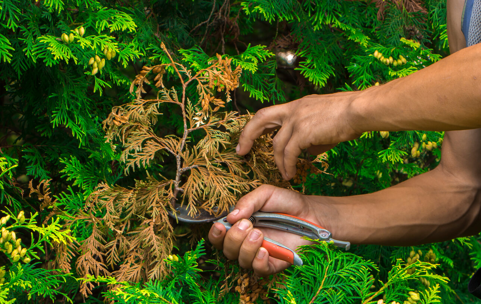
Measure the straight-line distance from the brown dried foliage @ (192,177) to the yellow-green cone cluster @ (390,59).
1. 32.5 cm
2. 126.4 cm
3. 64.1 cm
1. 32.5 cm
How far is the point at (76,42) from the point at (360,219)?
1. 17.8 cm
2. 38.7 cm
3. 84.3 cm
2. 38.7 cm
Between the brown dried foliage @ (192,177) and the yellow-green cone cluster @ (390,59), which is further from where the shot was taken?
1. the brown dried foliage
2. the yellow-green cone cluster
2. the yellow-green cone cluster
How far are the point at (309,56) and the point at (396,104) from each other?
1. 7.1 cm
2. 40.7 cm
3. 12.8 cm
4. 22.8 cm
4. 22.8 cm
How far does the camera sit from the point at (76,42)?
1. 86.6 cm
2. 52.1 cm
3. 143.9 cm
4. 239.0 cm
2. 52.1 cm
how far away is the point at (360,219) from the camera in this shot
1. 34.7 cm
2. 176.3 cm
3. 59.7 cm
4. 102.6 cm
3. 59.7 cm
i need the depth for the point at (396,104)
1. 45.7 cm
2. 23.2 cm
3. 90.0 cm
1. 45.7 cm
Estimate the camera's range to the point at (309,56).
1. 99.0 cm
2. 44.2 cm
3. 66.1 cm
3. 66.1 cm
